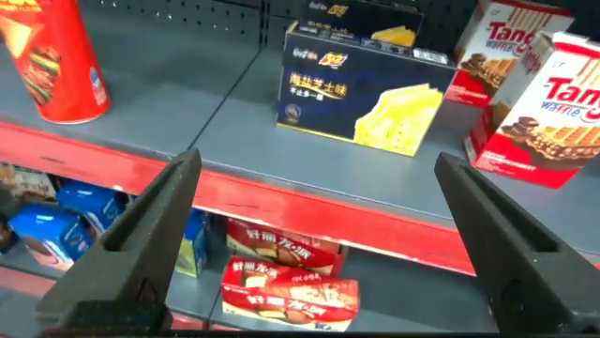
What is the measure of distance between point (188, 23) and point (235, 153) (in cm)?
31.8

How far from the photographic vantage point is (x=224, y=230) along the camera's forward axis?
661 mm

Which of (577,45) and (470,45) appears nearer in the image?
(577,45)

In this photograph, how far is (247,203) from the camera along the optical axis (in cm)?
29.1

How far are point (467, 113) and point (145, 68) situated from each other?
1.452ft

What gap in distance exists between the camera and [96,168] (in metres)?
0.30

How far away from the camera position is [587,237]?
0.941 ft

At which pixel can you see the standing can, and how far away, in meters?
(56,61), 0.265 meters

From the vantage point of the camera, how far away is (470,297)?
2.064ft

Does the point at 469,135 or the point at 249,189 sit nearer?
the point at 249,189

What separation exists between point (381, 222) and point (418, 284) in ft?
1.46

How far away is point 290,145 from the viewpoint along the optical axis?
1.059 feet

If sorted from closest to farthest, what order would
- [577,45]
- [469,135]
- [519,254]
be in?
[519,254]
[577,45]
[469,135]

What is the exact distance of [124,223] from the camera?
3.19 inches

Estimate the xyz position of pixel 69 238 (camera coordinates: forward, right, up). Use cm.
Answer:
(53.7, -40.6, -12.4)

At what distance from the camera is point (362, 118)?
0.32m

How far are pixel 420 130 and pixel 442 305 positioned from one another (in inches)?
18.41

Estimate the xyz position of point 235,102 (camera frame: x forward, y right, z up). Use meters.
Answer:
(0.369, -0.076, 0.079)
